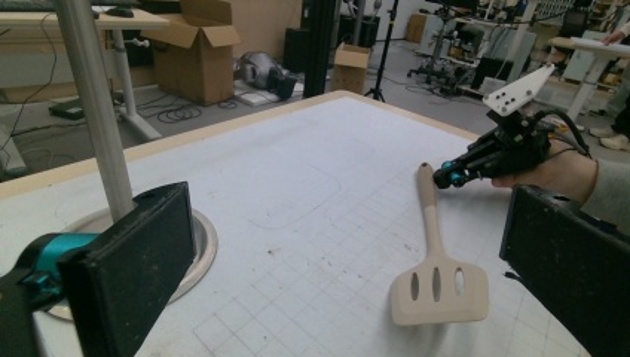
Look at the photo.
Depth-wise, of the point at (602, 21) and the tall pole @ (92, 112), the nearer is the tall pole @ (92, 112).
The actual distance between the point at (602, 21) and the tall pole @ (92, 112) is close to 17 ft.
The estimated depth of the spatula @ (434, 246) from the camera is 1 ft.
The distance from the camera to the point at (260, 30) comes out to 10 ft.
